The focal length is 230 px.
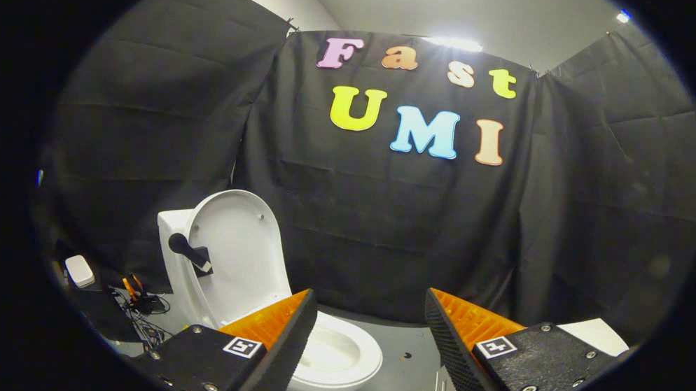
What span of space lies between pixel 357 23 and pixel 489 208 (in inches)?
110.77

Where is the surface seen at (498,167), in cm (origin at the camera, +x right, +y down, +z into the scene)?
(82.8, -17.8, 103.9)

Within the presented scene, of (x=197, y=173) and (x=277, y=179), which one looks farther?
(x=277, y=179)

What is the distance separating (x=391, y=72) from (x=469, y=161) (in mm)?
834

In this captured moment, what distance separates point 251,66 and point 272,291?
59.40 inches

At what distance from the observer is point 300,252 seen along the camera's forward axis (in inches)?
52.90

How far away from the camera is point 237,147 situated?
130.6 cm

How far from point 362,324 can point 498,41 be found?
3.421m

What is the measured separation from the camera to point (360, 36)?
1297 mm

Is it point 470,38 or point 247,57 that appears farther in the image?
point 470,38

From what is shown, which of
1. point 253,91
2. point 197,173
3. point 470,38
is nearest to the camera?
point 197,173

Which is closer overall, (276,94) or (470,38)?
(276,94)

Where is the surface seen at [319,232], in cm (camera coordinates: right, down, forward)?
(-17.0, 24.9, 131.1)

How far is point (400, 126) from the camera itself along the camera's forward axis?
3.968 feet

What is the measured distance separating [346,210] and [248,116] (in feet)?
3.174

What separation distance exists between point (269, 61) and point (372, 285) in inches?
73.46

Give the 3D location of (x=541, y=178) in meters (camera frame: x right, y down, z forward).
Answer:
(0.963, -0.098, 0.819)

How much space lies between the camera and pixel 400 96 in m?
1.220

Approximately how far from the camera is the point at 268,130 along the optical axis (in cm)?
133.3

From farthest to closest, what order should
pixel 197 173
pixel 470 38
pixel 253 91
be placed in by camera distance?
pixel 470 38, pixel 253 91, pixel 197 173

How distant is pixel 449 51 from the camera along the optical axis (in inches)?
44.56

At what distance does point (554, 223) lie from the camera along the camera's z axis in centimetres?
67.5

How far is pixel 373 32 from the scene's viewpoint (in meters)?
1.277
